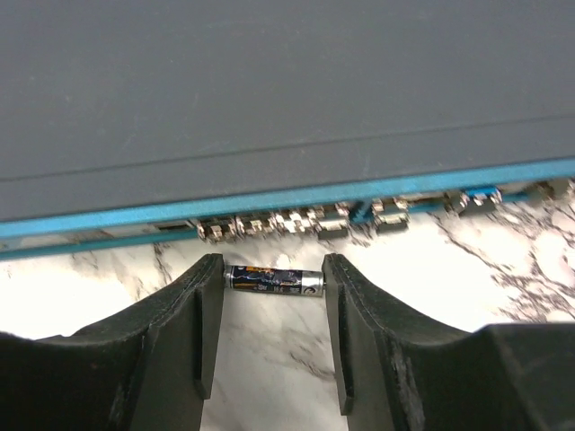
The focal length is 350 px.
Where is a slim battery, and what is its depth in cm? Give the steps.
Position in the image: (248, 278)
Edge pixels: (273, 293), (274, 268)
Size in the image = sqrt((274 - 273)^2 + (293 - 268)^2) = 25 px
Real size ≈ 1.0 cm
Distance = focal length * real size / size in the image = 350 * 1.0 / 25 = 14.0 cm
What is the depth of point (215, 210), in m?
0.119
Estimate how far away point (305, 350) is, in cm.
14.5
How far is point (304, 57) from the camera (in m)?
0.133
